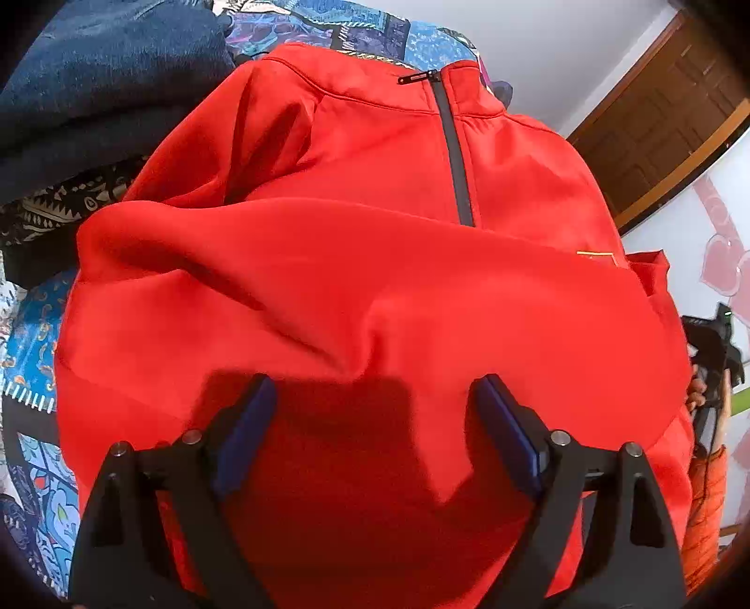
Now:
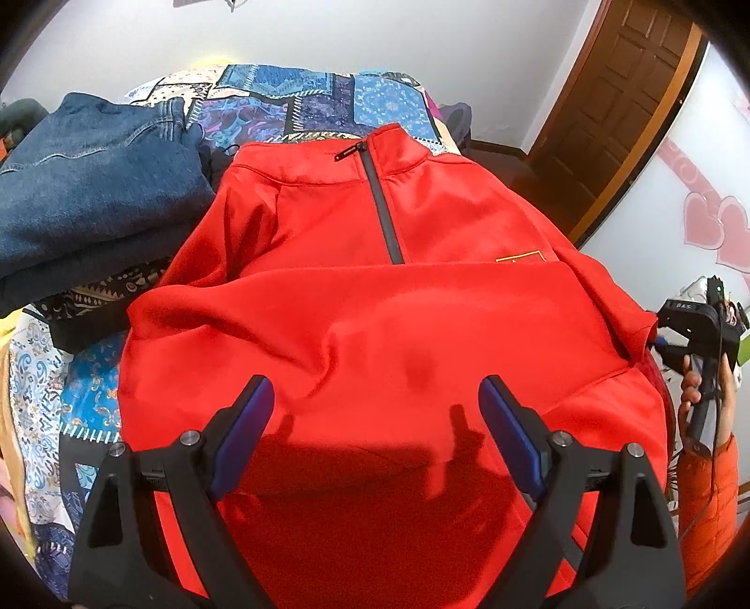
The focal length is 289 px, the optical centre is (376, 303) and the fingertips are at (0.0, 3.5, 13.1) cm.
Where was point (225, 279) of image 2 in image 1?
[223, 200]
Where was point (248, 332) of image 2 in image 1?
[248, 293]
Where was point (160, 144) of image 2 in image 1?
[174, 9]
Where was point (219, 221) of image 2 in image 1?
[231, 107]
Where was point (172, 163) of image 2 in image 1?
[182, 20]
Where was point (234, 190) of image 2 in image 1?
[263, 76]
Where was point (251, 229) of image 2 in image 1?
[272, 139]
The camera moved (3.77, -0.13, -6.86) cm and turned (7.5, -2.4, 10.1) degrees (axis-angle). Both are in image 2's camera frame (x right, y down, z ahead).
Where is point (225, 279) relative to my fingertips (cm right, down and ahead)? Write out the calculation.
Same point in image 1: (223, 200)
Lens distortion: too large to triangulate
Depth ≈ 18.1 cm
Right of the camera ≈ -10.5 cm
Down from the camera ≈ -1.6 cm
From the fingertips = (right, down, depth) − fingertips = (-10.5, -1.6, 18.1) − (0.0, 3.5, 13.1) = (-10.5, -5.1, 5.0) cm
Between the fingers? no
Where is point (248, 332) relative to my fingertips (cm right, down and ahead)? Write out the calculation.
Same point in image 1: (248, 293)
Lens distortion: too large to triangulate
Depth ≈ 17.3 cm
Right of the camera ≈ -8.2 cm
Down from the camera ≈ 1.9 cm
From the fingertips = (right, down, depth) − fingertips = (-8.2, 1.9, 17.3) − (0.0, 3.5, 13.1) = (-8.2, -1.6, 4.2) cm
Between the fingers? no
